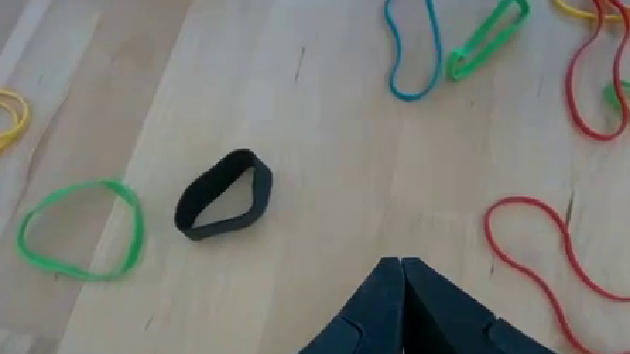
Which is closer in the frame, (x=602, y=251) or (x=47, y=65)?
(x=602, y=251)

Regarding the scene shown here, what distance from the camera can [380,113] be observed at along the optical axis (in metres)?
0.258

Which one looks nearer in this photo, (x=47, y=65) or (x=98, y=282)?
(x=98, y=282)

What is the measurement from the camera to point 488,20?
277 millimetres

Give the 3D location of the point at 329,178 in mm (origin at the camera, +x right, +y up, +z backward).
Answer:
(8, -1, -246)

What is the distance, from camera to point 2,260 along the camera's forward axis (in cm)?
23.6

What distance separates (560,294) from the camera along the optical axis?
22.4cm

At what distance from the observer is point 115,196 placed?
246 millimetres

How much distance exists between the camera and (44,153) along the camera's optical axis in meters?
0.254

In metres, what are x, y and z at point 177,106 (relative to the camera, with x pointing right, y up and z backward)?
(-0.076, 0.039, -0.262)

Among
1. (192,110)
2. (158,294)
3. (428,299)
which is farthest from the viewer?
(192,110)

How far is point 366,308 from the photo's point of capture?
0.075 m

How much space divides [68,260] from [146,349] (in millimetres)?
61

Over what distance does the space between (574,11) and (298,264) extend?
0.229 m

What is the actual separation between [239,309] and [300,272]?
1.36 inches

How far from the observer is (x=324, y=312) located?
0.223 m

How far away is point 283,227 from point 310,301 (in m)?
0.040
